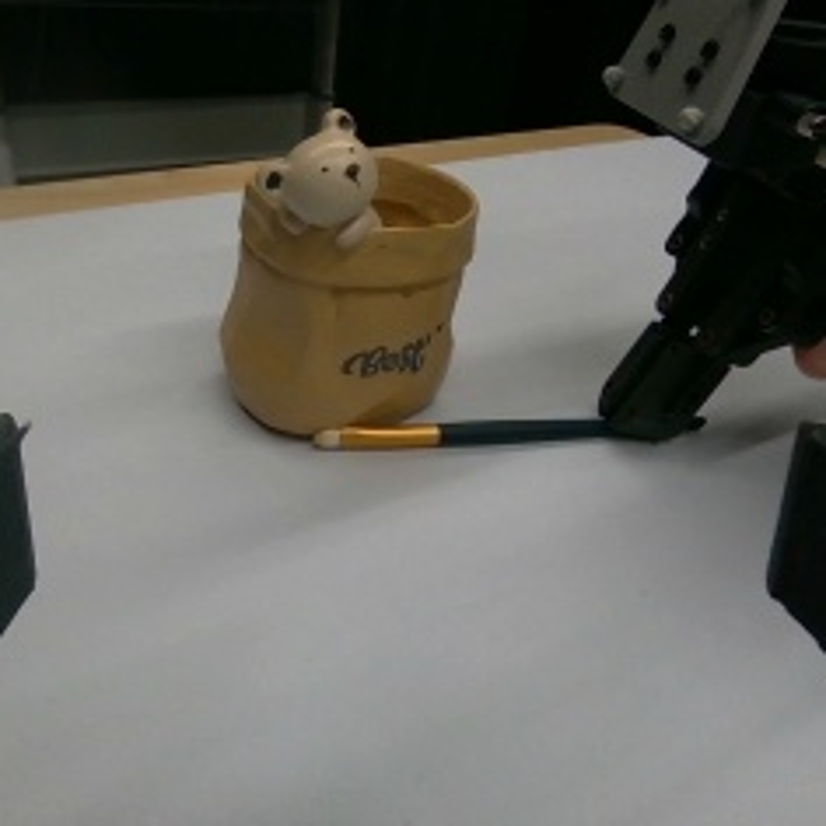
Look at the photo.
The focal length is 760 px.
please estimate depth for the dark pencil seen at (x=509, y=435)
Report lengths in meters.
0.27 m.
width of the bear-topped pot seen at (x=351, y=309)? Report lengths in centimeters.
7 cm.
